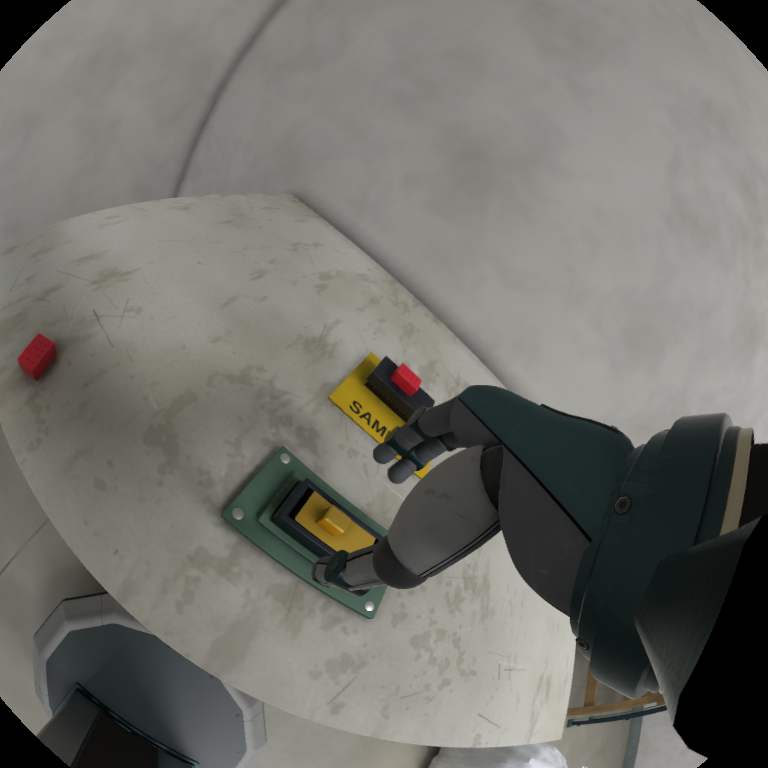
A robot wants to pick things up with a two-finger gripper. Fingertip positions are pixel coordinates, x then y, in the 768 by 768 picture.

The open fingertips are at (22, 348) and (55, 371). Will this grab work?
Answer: Yes

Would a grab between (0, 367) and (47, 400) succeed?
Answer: No

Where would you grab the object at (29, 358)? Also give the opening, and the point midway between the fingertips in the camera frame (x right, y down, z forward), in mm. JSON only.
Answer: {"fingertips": [[12, 387], [66, 338]], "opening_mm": 62, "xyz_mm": [-251, -16, 111]}

